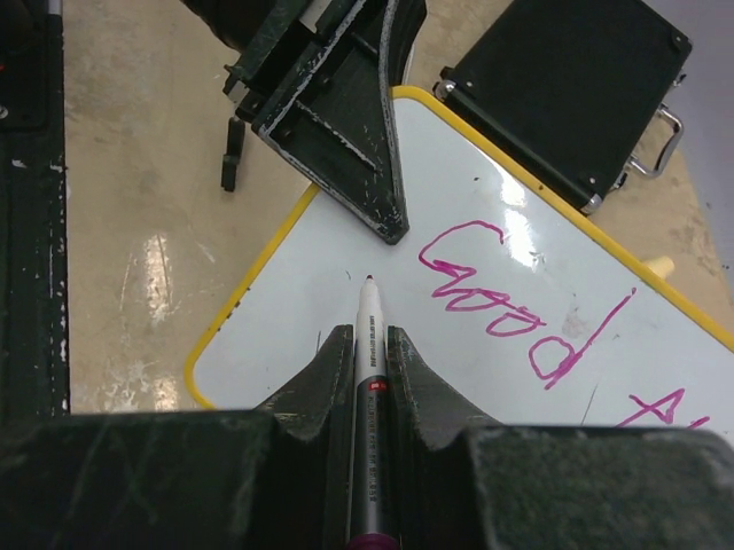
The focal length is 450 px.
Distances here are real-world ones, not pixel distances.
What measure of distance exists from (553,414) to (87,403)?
359mm

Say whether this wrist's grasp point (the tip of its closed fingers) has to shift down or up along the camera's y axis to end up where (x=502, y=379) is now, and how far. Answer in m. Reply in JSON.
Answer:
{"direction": "down", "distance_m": 0.031}

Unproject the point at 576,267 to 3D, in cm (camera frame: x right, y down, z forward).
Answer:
(9.4, -0.7, 21.1)

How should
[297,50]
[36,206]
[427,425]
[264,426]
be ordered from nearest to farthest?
[264,426]
[427,425]
[297,50]
[36,206]

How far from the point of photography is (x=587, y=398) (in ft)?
0.717

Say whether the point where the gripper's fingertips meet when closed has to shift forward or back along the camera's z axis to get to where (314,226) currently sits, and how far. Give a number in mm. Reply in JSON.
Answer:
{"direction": "forward", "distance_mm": 81}

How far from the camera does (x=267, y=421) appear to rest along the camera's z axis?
0.035m

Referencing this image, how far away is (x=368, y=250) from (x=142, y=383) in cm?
26.8

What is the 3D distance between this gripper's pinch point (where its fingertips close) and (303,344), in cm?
9.9

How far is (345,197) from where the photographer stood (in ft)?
0.709

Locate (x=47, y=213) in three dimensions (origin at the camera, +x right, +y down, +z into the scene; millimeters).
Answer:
(-292, -61, 397)

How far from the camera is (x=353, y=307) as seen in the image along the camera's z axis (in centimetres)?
23.3

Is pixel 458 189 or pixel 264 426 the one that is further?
pixel 458 189

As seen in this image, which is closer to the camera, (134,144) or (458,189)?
(458,189)

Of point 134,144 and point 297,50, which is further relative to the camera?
point 134,144

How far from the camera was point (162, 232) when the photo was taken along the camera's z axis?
41.6 centimetres

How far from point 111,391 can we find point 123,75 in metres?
0.310

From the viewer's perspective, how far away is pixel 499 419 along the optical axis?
227 millimetres

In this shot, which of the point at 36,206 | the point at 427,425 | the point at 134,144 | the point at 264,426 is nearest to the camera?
the point at 264,426

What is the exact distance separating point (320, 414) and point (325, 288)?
0.522 feet

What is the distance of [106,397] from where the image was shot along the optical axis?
373 mm

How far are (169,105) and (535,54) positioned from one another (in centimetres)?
38.7

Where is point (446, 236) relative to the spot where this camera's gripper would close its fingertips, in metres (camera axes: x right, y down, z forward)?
(0.036, -0.040, 0.070)

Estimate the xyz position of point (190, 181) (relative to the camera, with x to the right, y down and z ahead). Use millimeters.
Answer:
(-179, -97, 434)

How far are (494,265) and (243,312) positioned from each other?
0.438 feet

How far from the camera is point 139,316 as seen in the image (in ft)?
1.291

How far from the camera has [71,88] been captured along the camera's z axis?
0.433 m
